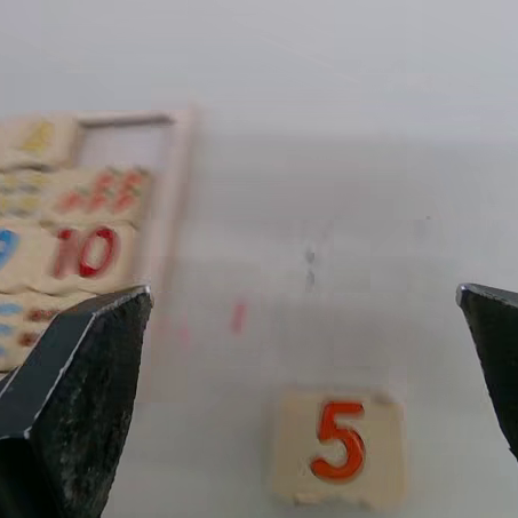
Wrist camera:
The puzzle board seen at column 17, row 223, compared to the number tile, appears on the left side in the image.
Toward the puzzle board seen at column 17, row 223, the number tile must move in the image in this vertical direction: up.
